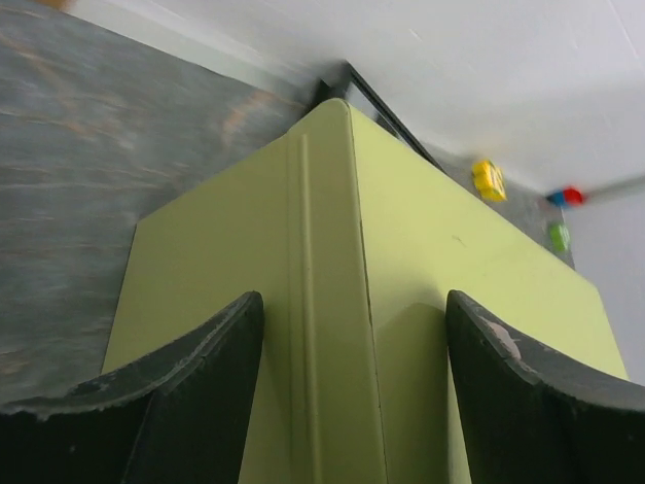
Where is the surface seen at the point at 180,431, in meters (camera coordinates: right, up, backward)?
(-0.025, -0.033, -0.080)

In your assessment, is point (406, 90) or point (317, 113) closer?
point (317, 113)

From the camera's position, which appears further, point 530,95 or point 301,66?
point 530,95

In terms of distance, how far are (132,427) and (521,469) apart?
66 mm

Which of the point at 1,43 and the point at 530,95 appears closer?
the point at 1,43

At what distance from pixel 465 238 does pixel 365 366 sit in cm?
9.0

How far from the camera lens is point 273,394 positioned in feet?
0.432

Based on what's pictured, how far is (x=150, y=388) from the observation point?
2.93 inches

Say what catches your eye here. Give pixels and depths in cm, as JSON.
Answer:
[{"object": "yellow-green box", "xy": [493, 274], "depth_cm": 18.8}]

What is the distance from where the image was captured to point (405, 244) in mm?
144

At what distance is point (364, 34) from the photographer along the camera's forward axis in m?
0.372

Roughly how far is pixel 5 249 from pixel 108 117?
0.098 meters

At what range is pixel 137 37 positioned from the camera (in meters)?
0.318

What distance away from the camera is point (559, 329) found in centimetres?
22.4

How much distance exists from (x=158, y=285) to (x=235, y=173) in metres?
0.071

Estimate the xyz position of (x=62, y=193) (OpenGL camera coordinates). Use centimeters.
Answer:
(-14.3, 2.7, -25.6)

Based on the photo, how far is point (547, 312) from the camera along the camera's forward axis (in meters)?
0.222

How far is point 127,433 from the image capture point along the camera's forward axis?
63mm
